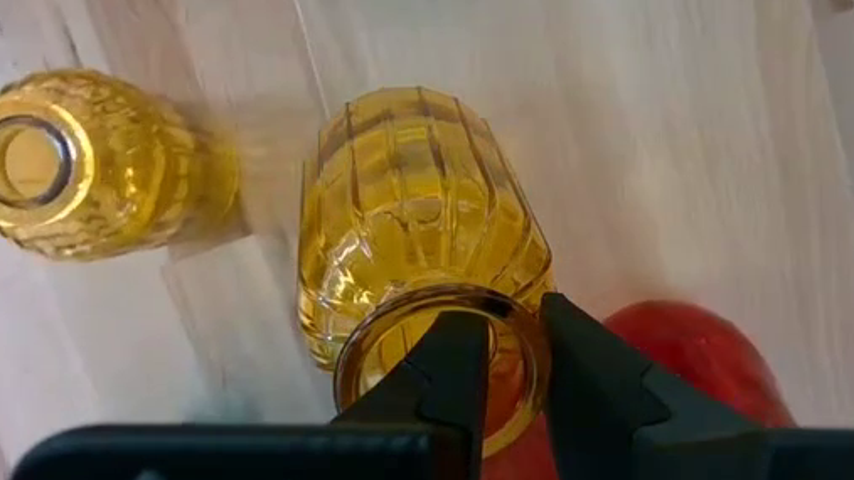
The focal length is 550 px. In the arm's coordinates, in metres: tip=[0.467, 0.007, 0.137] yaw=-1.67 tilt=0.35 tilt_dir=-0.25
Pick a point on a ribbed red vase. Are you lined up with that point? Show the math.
Ribbed red vase: at (676, 330)
Where the gripper would land: (518, 318)
Offset right in the image ≈ 0.063 m
Offset up in the image ≈ -0.018 m
Image right, in the arm's axes = (cos(yaw), sin(yaw)) = (cos(-1.67), sin(-1.67)) = (-0.099, -0.995)
Image up, in the arm's axes = (-sin(yaw), cos(yaw)) = (0.995, -0.099)
Move = offset right × image right + offset up × image up = 0.063 × (-0.099, -0.995) + (-0.018) × (0.995, -0.099) = (-0.024, -0.061) m
Goal = tip + move = (0.467, 0.007) + (-0.024, -0.061) = (0.443, -0.054) m
Distance to move = √((-0.024)² + (-0.061)²) = 0.066 m
Lined up (within 0.02 m)? 0.066 ≥ 0.02, so no
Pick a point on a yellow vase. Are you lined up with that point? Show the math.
Yellow vase: at (421, 238)
Where the gripper would land: (518, 318)
Offset right in the image ≈ -0.019 m
Offset up in the image ≈ 0.016 m
Image right, in the arm's axes = (cos(yaw), sin(yaw)) = (cos(-1.67), sin(-1.67)) = (-0.099, -0.995)
Image up, in the arm's axes = (-sin(yaw), cos(yaw)) = (0.995, -0.099)
Move = offset right × image right + offset up × image up = -0.019 × (-0.099, -0.995) + 0.016 × (0.995, -0.099) = (0.018, 0.017) m
Goal = tip + move = (0.467, 0.007) + (0.018, 0.017) = (0.485, 0.024) m
Distance to move = √(0.018² + 0.017²) = 0.025 m
Lined up (within 0.02 m)? 0.025 ≥ 0.02, so no
